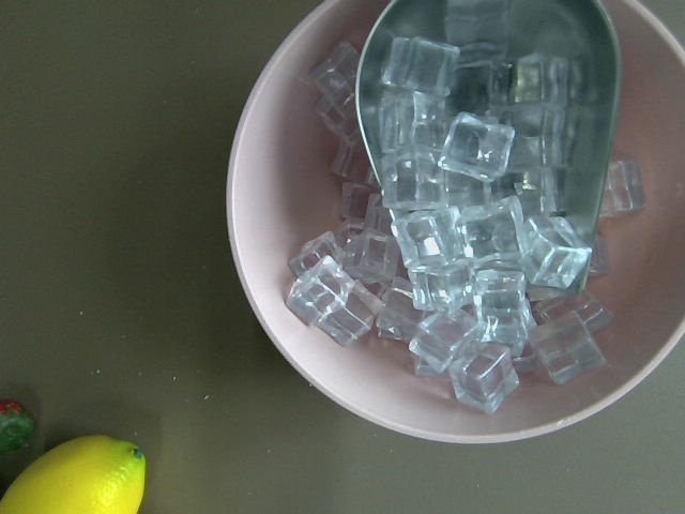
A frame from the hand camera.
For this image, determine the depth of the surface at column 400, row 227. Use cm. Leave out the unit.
21.8
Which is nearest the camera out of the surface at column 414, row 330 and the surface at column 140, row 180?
surface at column 414, row 330
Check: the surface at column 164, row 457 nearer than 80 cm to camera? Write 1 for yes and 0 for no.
1
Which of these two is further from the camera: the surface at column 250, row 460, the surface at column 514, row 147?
surface at column 250, row 460
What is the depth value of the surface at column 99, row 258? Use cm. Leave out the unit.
31.9
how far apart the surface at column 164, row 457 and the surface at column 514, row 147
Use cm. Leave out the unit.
28.5
